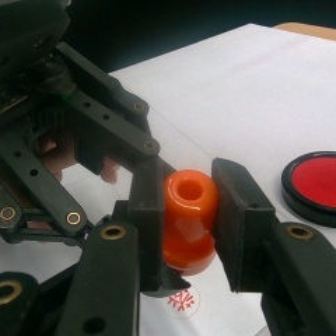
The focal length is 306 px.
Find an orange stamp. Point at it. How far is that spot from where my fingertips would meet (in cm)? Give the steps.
Where the fingertips would meet: at (184, 185), depth ≈ 11.2 cm
Orange stamp: at (188, 221), depth ≈ 8.2 cm
Ahead = object depth - fingertip depth = 8.2 - 11.2 = -3.0 cm
Right of the fingertips ≈ -0.1 cm
Down from the fingertips ≈ 0.8 cm
Total distance = √(ahead² + right² + down²) = √((-3.0)² + (-0.1)² + 0.8²) = 3.1 cm
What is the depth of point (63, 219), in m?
0.108
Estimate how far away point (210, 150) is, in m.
0.290
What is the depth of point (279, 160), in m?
0.262
